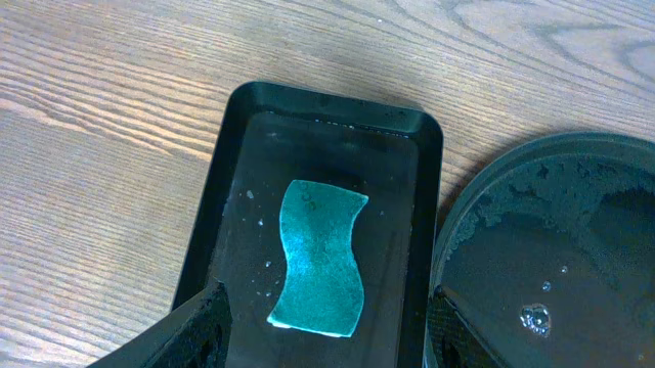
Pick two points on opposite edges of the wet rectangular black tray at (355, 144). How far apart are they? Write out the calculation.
Actual span ~ 19.3 cm
Edges: (197, 219), (432, 245)
Apparent span = sqrt((432 - 197)**2 + (245 - 219)**2) = 236 px
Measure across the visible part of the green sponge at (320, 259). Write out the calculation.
Actual span ~ 11.3 cm
Edges: (312, 332), (330, 185)
Apparent span = sqrt((330 - 312)**2 + (332 - 185)**2) = 148 px
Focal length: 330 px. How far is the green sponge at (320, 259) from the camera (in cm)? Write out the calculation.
Depth = focal length * actual span / apparent span = 330 * 11.3 / 148 = 25.2 cm
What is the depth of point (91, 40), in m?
0.335
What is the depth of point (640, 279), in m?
0.300
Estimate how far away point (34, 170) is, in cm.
29.7
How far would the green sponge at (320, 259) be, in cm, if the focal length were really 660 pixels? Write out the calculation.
Depth = focal length * actual span / apparent span = 660 * 11.3 / 148 = 50.4 cm
